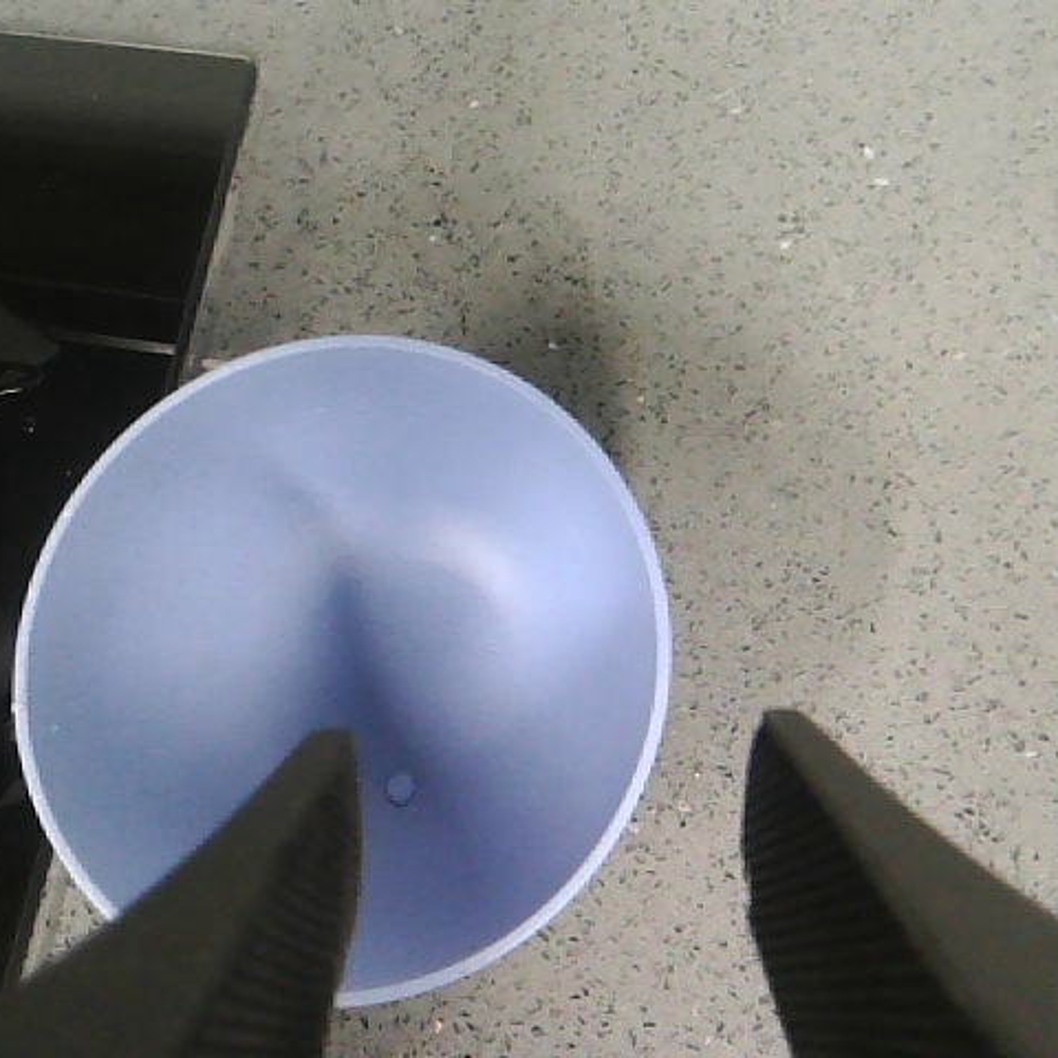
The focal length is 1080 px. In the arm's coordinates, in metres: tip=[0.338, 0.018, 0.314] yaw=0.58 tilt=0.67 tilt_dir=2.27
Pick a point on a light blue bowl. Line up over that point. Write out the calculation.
Light blue bowl: at (364, 534)
Going straight down, the gripper lands at: (616, 818)
Error right in the picture ≈ -0.071 m
Error up in the picture ≈ 0.081 m
Picture right, in the arm's axes = (cos(yaw), sin(yaw)) = (cos(0.58), sin(0.58)) = (0.836, 0.548)
Picture up, in the arm's axes = (-sin(yaw), cos(yaw)) = (-0.548, 0.836)
Move = error right * picture right + error up * picture up = -0.071 * (0.836, 0.548) + 0.081 * (-0.548, 0.836) = (-0.104, 0.029) m
Goal = tip + move = (0.338, 0.018) + (-0.104, 0.029) = (0.234, 0.047) m
Length of the move = sqrt((-0.104)^2 + 0.029^2) = 0.108 m
Already lined up (within 0.02 m)? 0.108 >= 0.02, so no
